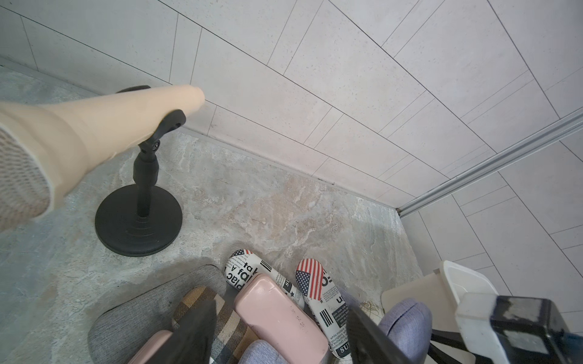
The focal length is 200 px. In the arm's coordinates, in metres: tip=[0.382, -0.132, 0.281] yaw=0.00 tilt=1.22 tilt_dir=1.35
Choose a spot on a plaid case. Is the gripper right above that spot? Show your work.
Plaid case: pixel (235, 336)
Where the gripper would land: (180, 346)
Error right in the image ≈ 0.059 m
Error up in the image ≈ 0.010 m
Image right, in the arm's axes = (cos(yaw), sin(yaw)) = (cos(0.00), sin(0.00)) = (1.000, 0.000)
Image up, in the arm's axes = (-sin(yaw), cos(yaw)) = (0.000, 1.000)
Move = error right * image right + error up * image up = 0.059 * (1.000, 0.000) + 0.010 * (0.000, 1.000) = (0.059, 0.010) m
Goal = tip + move = (0.382, -0.132) + (0.059, 0.010) = (0.441, -0.122) m
Distance to move = sqrt(0.059^2 + 0.010^2) = 0.060 m
Lined up (within 0.02 m)? 0.060 >= 0.02, so no
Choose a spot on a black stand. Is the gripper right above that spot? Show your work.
Black stand: pixel (138, 216)
Where the gripper would land: (180, 346)
Error right in the image ≈ -0.107 m
Error up in the image ≈ 0.146 m
Image right, in the arm's axes = (cos(yaw), sin(yaw)) = (cos(0.00), sin(0.00)) = (1.000, 0.000)
Image up, in the arm's axes = (-sin(yaw), cos(yaw)) = (0.000, 1.000)
Move = error right * image right + error up * image up = -0.107 * (1.000, 0.000) + 0.146 * (0.000, 1.000) = (-0.107, 0.146) m
Goal = tip + move = (0.382, -0.132) + (-0.107, 0.146) = (0.275, 0.014) m
Distance to move = sqrt((-0.107)^2 + 0.146^2) = 0.181 m
Lined up (within 0.02 m)? 0.181 >= 0.02, so no
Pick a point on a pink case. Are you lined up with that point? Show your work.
Pink case: pixel (266, 308)
Where the gripper would land: (180, 346)
Error right in the image ≈ 0.101 m
Error up in the image ≈ 0.045 m
Image right, in the arm's axes = (cos(yaw), sin(yaw)) = (cos(0.00), sin(0.00)) = (1.000, 0.000)
Image up, in the arm's axes = (-sin(yaw), cos(yaw)) = (0.000, 1.000)
Move = error right * image right + error up * image up = 0.101 * (1.000, 0.000) + 0.045 * (0.000, 1.000) = (0.101, 0.045) m
Goal = tip + move = (0.382, -0.132) + (0.101, 0.045) = (0.483, -0.087) m
Distance to move = sqrt(0.101^2 + 0.045^2) = 0.111 m
Lined up (within 0.02 m)? 0.111 >= 0.02, so no
